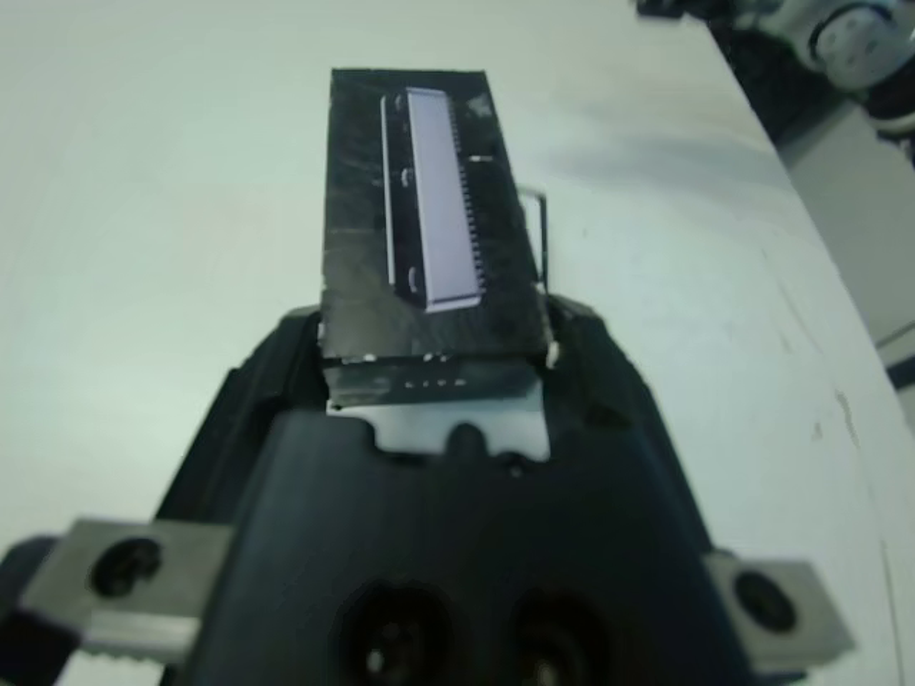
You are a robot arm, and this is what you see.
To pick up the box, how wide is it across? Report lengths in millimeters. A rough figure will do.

49 mm

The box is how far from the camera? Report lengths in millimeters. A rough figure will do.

93 mm

